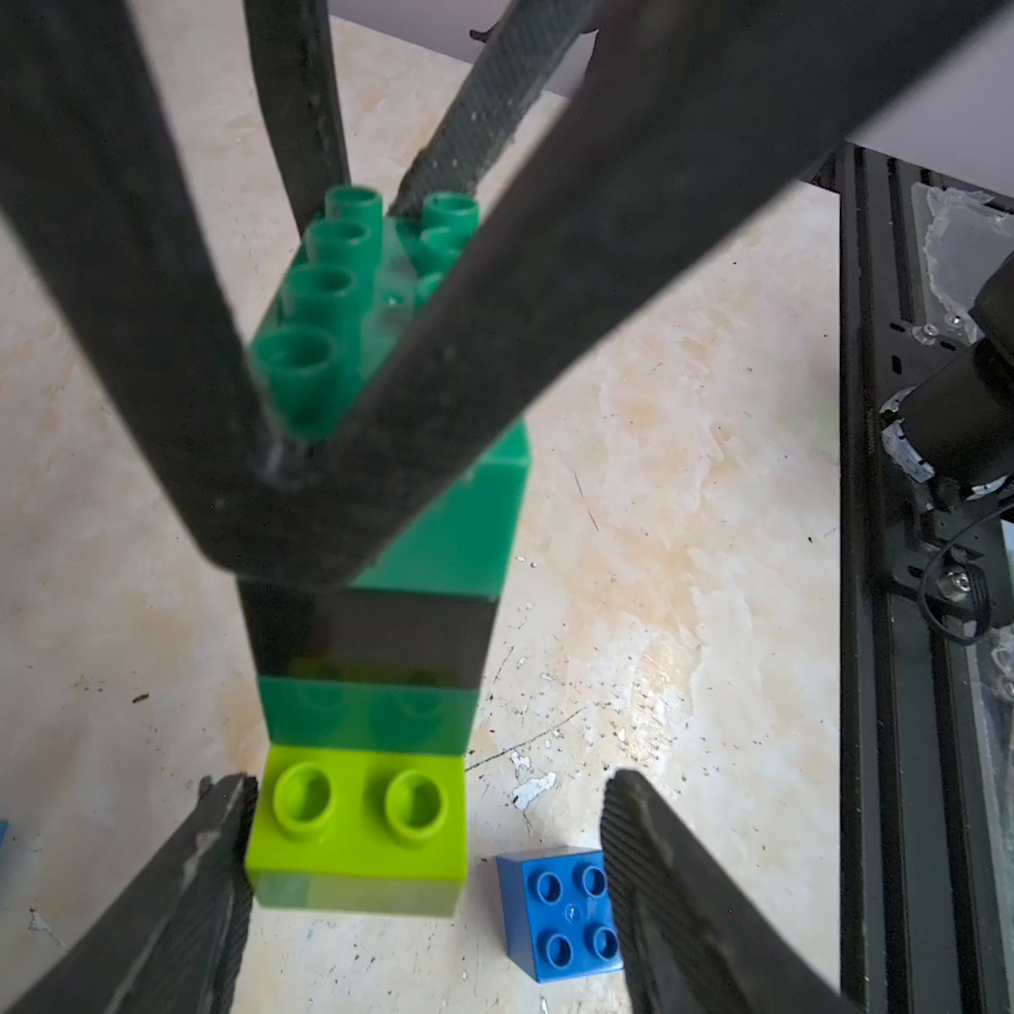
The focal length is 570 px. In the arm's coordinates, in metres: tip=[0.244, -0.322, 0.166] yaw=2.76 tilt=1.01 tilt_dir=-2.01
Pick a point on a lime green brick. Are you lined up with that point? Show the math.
Lime green brick: pixel (351, 842)
Spot straight below the gripper: (423, 807)
Offset right in the image ≈ -0.011 m
Offset up in the image ≈ -0.004 m
Image right, in the arm's axes = (cos(yaw), sin(yaw)) = (cos(2.76), sin(2.76)) = (-0.928, 0.372)
Image up, in the arm's axes = (-sin(yaw), cos(yaw)) = (-0.372, -0.928)
Move = offset right · image right + offset up · image up = -0.011 · (-0.928, 0.372) + (-0.004) · (-0.372, -0.928) = (0.012, 0.000) m
New position = tip + move = (0.244, -0.322) + (0.012, 0.000) = (0.256, -0.322) m
Distance to move = √(0.012² + 0.000²) = 0.012 m
Lined up (within 0.02 m)? 0.012 < 0.02, so yes
